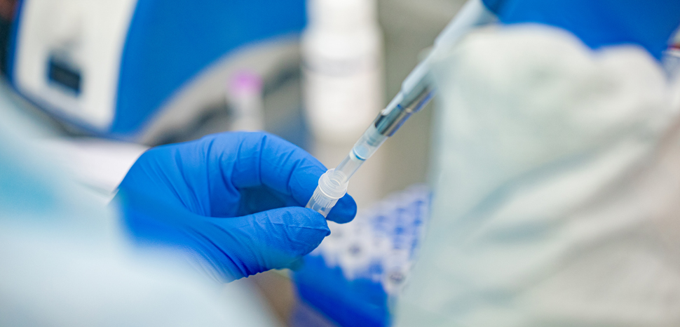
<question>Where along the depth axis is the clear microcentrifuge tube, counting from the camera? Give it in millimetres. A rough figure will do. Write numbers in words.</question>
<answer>Three hundred eight millimetres</answer>
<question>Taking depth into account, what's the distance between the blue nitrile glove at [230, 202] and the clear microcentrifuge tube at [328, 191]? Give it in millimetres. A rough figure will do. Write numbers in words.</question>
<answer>Sixty-four millimetres</answer>
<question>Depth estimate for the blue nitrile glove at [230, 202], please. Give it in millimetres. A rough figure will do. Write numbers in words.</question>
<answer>Three hundred thirty millimetres</answer>
